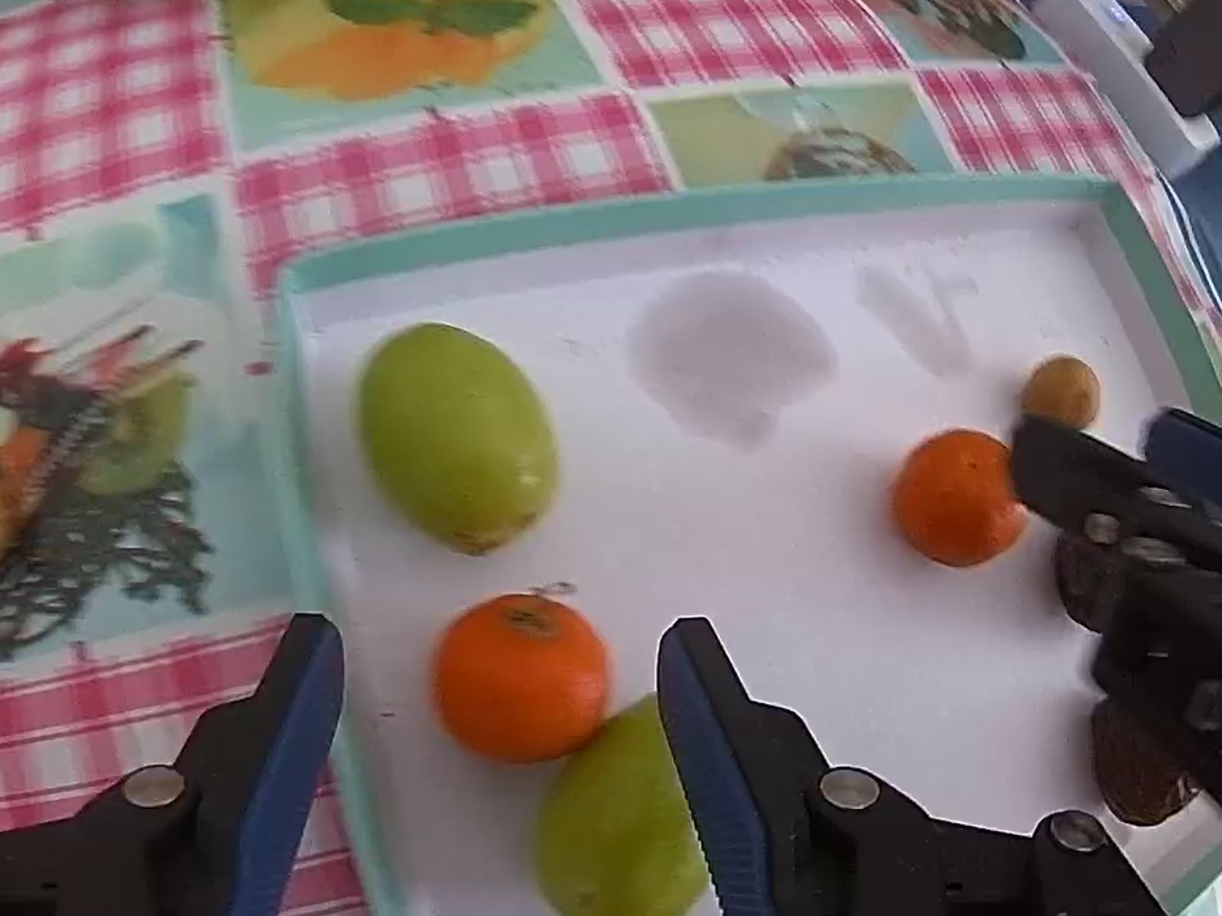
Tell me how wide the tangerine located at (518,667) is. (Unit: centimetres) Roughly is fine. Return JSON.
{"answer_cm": 3}
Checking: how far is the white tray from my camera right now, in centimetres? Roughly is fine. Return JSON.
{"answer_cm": 18}
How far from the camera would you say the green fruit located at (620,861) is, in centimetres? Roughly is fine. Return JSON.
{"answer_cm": 13}
